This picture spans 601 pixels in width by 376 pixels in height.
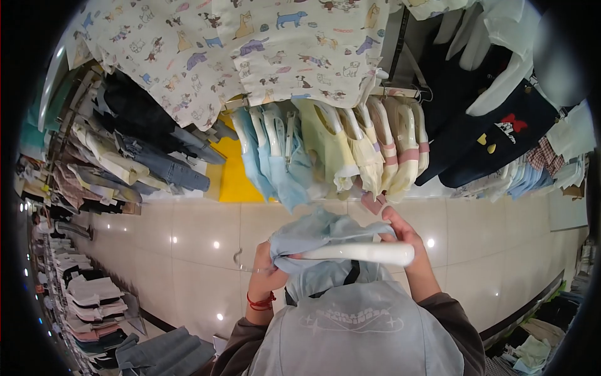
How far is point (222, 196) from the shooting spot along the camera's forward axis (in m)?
1.378

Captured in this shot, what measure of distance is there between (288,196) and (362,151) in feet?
0.849

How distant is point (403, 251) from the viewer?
0.263 m

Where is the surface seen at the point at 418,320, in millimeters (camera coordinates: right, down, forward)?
(153, 171, 192)

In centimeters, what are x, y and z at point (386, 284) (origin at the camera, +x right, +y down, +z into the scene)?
(13.8, 15.4, 29.3)

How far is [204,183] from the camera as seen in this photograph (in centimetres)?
67.2

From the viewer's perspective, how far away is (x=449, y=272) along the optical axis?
3.772 feet

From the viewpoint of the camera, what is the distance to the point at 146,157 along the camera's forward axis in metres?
0.426

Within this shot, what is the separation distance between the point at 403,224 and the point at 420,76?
392mm

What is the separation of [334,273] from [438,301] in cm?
25.5

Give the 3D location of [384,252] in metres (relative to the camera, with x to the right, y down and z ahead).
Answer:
(0.115, 0.083, 0.262)

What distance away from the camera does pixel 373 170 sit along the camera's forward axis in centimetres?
48.7

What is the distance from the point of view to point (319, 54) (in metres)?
0.186

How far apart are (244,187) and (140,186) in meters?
0.770

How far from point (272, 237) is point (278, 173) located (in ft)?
0.932

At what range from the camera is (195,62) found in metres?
0.183

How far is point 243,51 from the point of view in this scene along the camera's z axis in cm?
17.1
